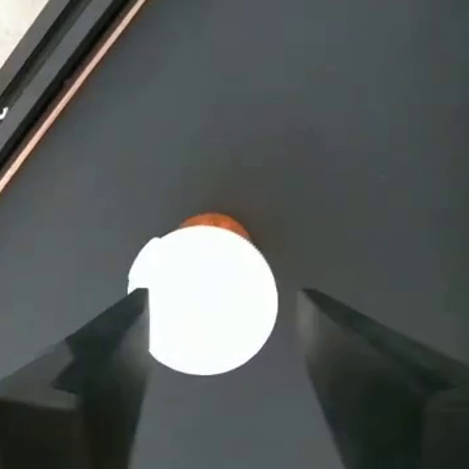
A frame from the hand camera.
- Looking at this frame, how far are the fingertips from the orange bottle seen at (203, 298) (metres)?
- 0.007 metres
